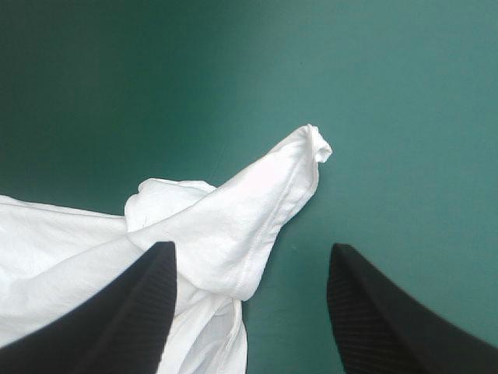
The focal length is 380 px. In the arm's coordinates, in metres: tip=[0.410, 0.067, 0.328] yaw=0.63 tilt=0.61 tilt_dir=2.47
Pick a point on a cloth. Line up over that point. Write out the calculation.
Cloth: pixel (61, 253)
Going straight down, the gripper lands at: (295, 260)
Gap right in the picture ≈ -0.235 m
Gap up in the picture ≈ 0.002 m
Picture right, in the arm's axes = (cos(yaw), sin(yaw)) = (cos(0.63), sin(0.63)) = (0.808, 0.589)
Picture up, in the arm's axes = (-sin(yaw), cos(yaw)) = (-0.589, 0.808)
Move = gap right × picture right + gap up × picture up = -0.235 × (0.808, 0.589) + 0.002 × (-0.589, 0.808) = (-0.191, -0.137) m
Goal = tip + move = (0.410, 0.067) + (-0.191, -0.137) = (0.219, -0.070) m
Distance to move = √((-0.191)² + (-0.137)²) = 0.235 m
Lined up before the move (within 0.02 m)? 0.235 ≥ 0.02, so no
